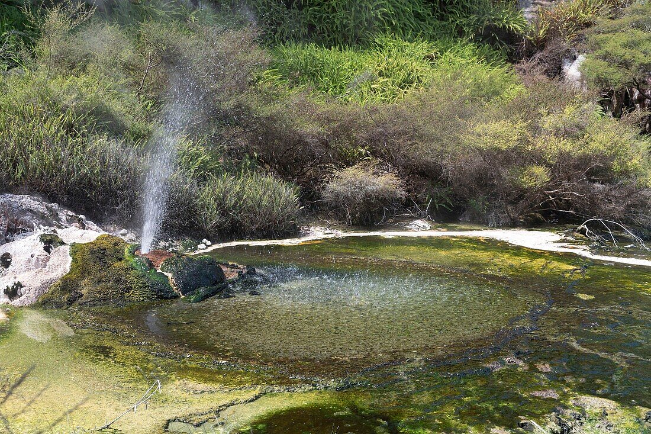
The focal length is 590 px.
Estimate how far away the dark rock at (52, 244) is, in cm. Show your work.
Endpoints: (43, 250), (61, 238)
Physical size ≈ 22.9 cm
Size in the image = sqrt((61 - 43)^2 + (250 - 238)^2) = 22 px
Depth = focal length * physical size / size in the image = 590 * 22.9 / 22 = 614.1 cm
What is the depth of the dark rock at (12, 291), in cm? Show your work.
Endpoints: (4, 294), (23, 285)
Physical size ≈ 19.9 cm
Size in the image = sqrt((23 - 4)^2 + (294 - 285)^2) = 21 px
Depth = focal length * physical size / size in the image = 590 * 19.9 / 21 = 559.1 cm
